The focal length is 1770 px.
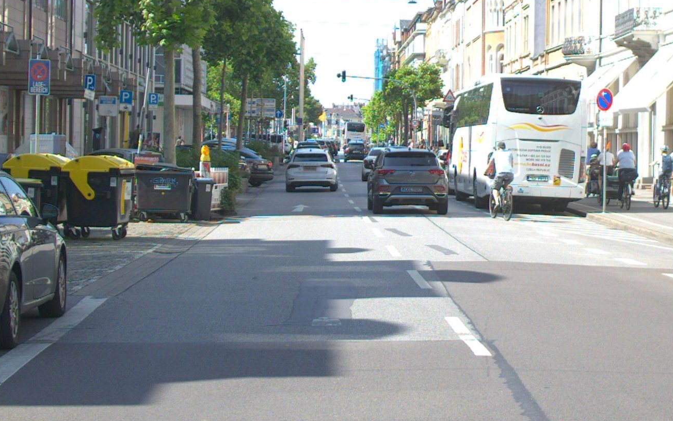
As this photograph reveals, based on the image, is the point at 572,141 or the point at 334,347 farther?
the point at 572,141

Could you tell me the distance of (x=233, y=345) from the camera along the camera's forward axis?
46.7ft

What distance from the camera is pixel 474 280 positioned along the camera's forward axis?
20.8 m

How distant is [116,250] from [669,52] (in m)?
40.0

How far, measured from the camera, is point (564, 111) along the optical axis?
4447 cm

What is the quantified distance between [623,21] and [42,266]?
63915mm

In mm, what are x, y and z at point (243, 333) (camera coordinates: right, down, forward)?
(-794, 1043, 15159)

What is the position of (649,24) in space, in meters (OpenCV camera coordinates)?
(11.03, -6.50, 61.98)

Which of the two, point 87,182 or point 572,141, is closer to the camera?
point 87,182

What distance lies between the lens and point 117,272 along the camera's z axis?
890 inches

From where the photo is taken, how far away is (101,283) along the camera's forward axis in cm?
2061

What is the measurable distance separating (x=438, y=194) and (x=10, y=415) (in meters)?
30.7

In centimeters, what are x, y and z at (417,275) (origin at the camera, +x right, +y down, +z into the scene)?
(100, 79, 2176)

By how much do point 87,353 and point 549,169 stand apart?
31.7 m

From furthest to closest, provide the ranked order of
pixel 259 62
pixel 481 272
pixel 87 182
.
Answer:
1. pixel 259 62
2. pixel 87 182
3. pixel 481 272

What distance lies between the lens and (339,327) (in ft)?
51.2

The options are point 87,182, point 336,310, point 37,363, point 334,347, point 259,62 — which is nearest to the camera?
point 37,363

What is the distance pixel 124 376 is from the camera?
12.3 metres

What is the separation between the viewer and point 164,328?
50.9 ft

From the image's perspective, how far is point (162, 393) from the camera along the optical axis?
11357 mm

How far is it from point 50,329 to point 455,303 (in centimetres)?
443

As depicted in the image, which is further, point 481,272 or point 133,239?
point 133,239

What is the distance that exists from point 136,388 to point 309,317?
15.8 ft
